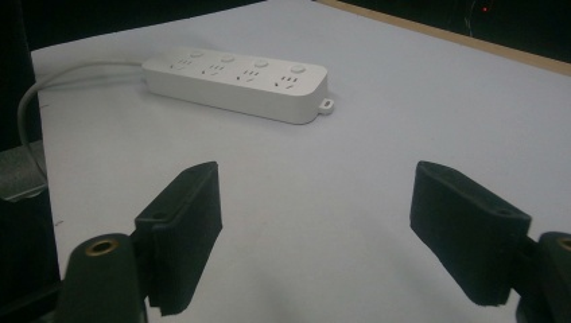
The span of the white power strip at (272, 89) along its longest direction is 0.197 metres.
From the lens, the white power strip at (272, 89) is about 0.267 metres away.
